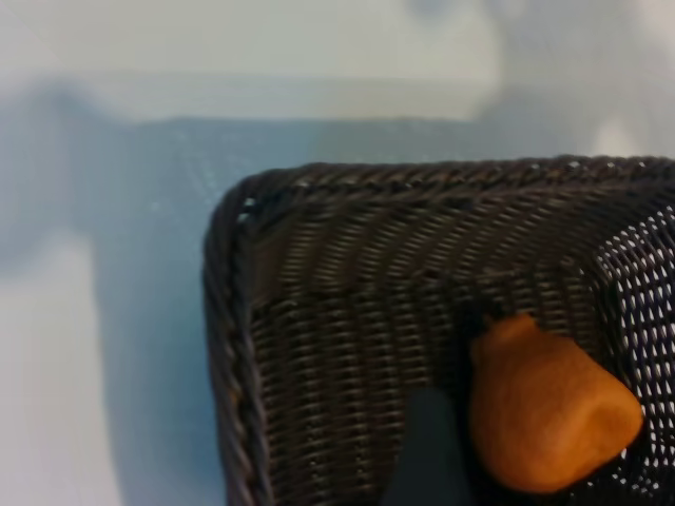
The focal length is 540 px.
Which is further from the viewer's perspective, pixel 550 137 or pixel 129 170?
pixel 550 137

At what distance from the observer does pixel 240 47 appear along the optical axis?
28.1cm

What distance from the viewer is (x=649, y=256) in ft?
0.958

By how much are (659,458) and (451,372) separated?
0.416 ft

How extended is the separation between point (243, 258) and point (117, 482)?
11.4 cm

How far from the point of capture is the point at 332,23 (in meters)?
0.307

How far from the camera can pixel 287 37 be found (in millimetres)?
294

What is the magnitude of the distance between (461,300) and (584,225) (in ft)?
0.236

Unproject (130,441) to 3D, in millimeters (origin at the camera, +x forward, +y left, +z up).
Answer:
(225, 87, -83)

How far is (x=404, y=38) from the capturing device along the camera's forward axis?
324 mm

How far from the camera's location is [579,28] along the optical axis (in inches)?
14.91

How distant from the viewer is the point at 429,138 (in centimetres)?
31.7

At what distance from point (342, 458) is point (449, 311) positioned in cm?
8.9

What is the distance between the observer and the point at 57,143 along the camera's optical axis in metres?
0.235

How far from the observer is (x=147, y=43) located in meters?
0.261

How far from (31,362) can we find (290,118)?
6.35 inches

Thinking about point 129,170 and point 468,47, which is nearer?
point 129,170

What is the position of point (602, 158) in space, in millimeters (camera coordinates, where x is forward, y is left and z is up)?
(238, -112, 35)

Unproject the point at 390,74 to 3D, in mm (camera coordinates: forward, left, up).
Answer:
(315, -27, 95)

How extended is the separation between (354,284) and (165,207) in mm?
95
